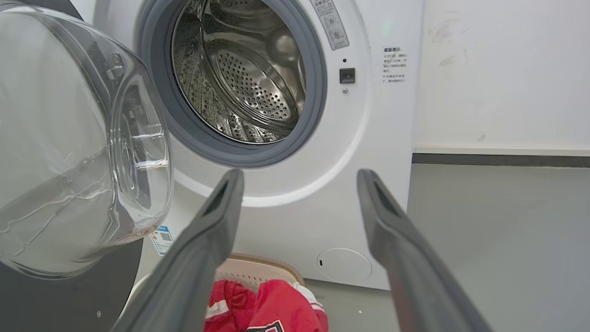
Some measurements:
point x=534, y=246-point x=551, y=176 closer to camera: point x=534, y=246
camera range to point x=528, y=156: 97.4 centimeters
point x=568, y=208 camera distance: 79.4 centimeters
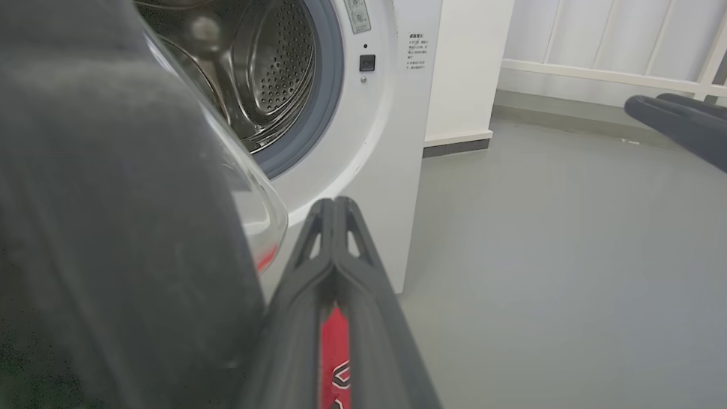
point x=320, y=79-point x=572, y=285 closer to camera: point x=320, y=79
camera range to point x=609, y=279: 84.3 centimeters
point x=474, y=388 camera distance: 62.2 centimeters
